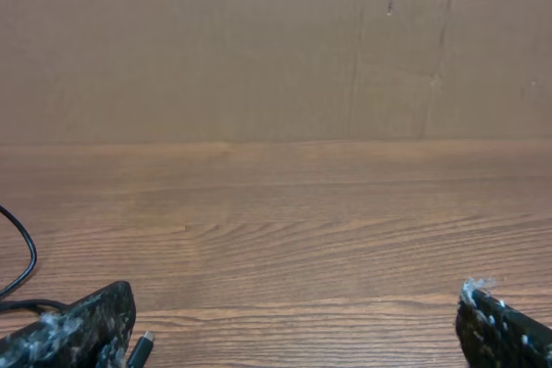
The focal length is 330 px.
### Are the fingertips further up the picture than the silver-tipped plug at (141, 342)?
Yes.

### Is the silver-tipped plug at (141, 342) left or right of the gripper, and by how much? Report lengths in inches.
4.9 inches left, more or less.

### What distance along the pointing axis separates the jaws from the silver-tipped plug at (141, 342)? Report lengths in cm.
10.6 centimetres along the approach axis.

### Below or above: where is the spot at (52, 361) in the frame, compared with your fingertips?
In the frame, the spot at (52, 361) is below the fingertips.

